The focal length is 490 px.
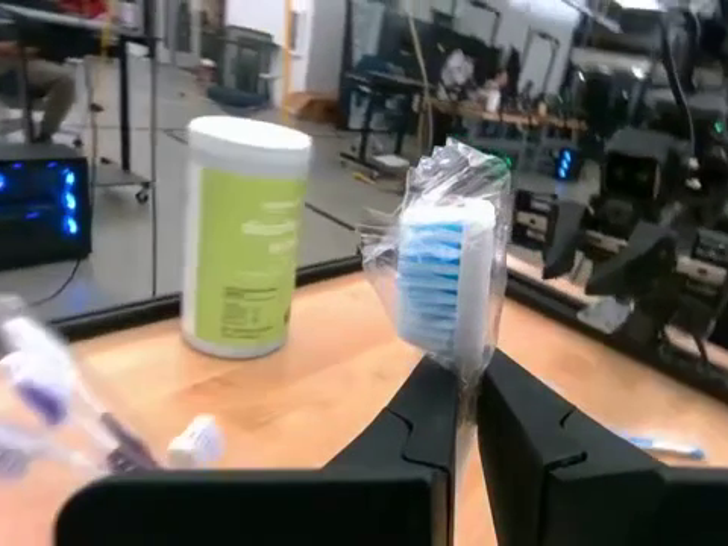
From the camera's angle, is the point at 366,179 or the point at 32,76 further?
the point at 366,179

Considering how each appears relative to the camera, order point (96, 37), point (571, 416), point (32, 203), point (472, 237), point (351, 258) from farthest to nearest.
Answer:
point (96, 37), point (32, 203), point (351, 258), point (472, 237), point (571, 416)

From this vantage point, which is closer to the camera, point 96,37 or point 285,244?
point 285,244

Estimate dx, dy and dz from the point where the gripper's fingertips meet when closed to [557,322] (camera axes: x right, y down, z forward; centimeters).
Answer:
(25.7, 5.1, 57.4)

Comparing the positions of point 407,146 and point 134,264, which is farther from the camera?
point 407,146

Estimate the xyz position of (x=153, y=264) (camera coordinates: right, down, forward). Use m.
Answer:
(-1.013, -0.040, 2.498)

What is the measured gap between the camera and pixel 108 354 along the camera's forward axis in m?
0.472

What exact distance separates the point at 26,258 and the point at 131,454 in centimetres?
247.0

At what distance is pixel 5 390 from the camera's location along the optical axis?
0.412 meters

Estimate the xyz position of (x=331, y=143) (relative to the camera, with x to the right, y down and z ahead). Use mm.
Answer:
(-349, -1455, 5591)

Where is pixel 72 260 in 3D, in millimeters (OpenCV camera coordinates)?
(-1348, -60, 2418)

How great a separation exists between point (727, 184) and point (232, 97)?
4.903m

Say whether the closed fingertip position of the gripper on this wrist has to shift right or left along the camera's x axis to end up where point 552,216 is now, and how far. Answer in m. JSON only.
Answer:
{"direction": "right", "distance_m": 0.135}

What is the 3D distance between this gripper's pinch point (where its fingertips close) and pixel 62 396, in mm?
162

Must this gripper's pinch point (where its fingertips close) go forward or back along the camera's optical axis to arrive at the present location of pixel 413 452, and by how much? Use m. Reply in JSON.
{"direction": "back", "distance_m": 0.046}

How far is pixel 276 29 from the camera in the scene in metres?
5.382

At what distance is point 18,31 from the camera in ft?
8.278

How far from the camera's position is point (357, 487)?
0.035 m

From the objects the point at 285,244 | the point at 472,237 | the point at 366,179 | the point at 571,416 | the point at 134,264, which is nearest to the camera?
the point at 571,416

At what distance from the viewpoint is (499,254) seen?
94 mm

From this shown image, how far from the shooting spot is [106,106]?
3451 mm

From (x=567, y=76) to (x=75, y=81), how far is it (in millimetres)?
4545

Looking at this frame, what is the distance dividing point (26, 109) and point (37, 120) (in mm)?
319

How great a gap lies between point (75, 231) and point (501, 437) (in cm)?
268.3

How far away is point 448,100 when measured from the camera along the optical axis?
4.704 m

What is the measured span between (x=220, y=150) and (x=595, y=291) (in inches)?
12.15

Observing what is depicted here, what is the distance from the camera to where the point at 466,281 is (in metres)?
0.091
